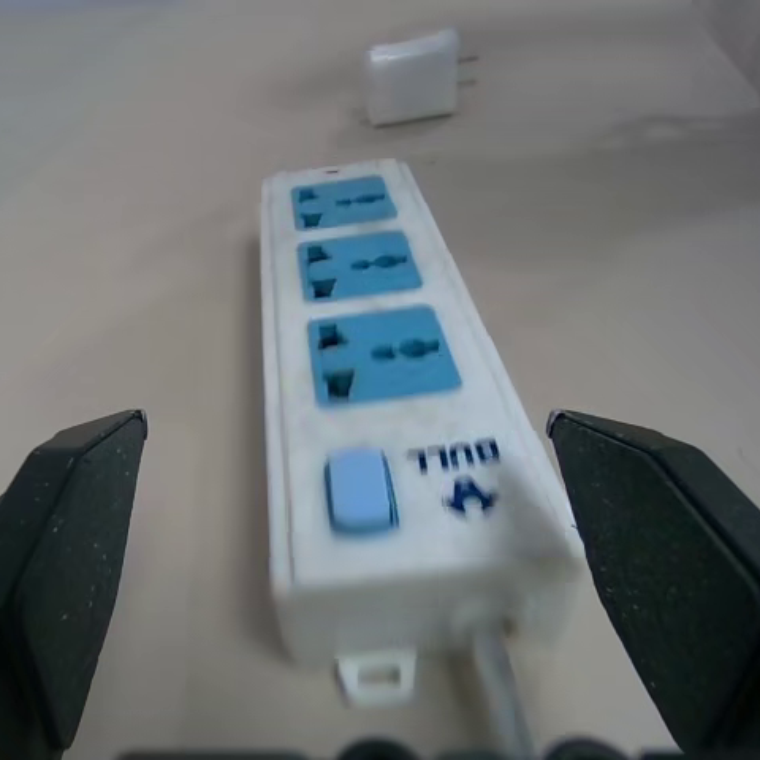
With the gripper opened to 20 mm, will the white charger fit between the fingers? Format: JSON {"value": false}
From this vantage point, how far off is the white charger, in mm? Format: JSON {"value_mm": 314}
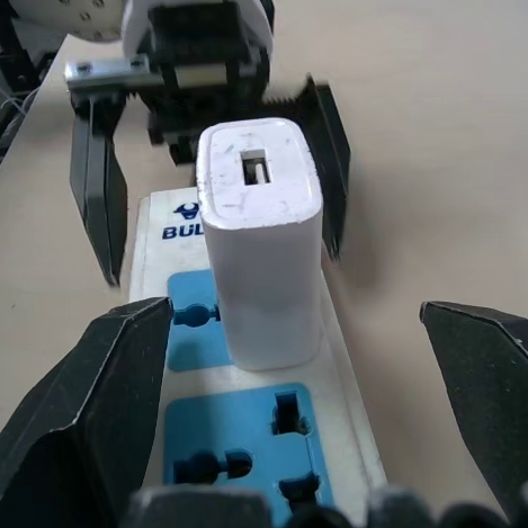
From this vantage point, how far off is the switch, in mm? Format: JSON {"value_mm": 87}
